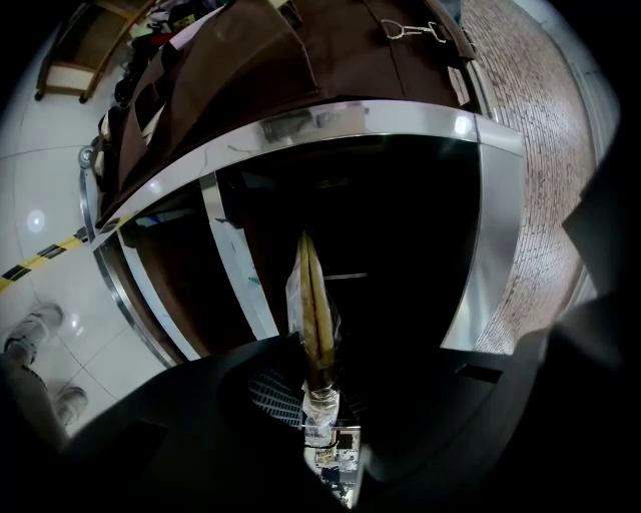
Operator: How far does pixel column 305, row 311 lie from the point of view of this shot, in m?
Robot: 0.092 m
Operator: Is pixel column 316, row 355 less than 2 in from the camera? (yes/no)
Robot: no
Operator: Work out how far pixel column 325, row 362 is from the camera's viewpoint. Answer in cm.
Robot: 8.1 cm
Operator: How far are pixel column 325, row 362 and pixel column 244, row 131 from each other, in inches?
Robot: 6.5 in
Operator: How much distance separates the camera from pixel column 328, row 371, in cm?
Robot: 8.1 cm
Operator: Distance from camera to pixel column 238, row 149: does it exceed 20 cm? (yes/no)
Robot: no
